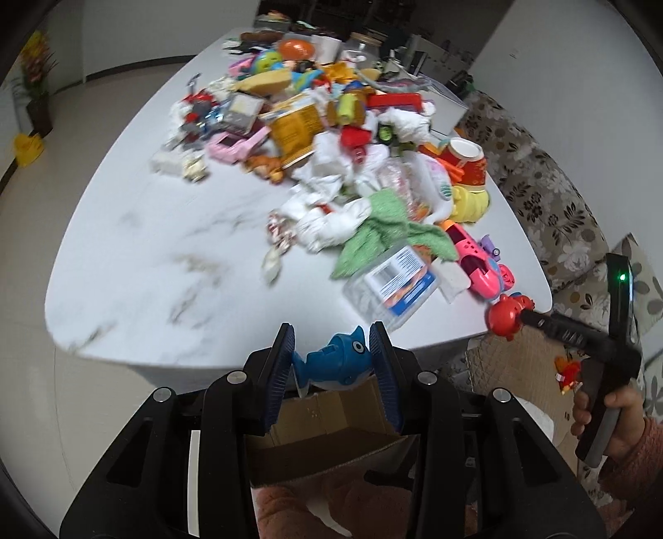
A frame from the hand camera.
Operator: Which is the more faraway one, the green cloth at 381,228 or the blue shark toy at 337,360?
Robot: the green cloth
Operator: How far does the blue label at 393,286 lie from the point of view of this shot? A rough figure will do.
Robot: 22 centimeters
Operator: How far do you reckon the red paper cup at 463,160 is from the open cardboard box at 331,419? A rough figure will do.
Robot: 88 centimeters
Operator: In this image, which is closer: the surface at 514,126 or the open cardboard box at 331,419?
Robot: the open cardboard box at 331,419
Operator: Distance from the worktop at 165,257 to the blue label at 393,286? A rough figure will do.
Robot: 21 centimeters
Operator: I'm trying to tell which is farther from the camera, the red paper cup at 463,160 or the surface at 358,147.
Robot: the red paper cup at 463,160
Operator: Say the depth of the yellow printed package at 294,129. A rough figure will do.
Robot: 23 centimeters
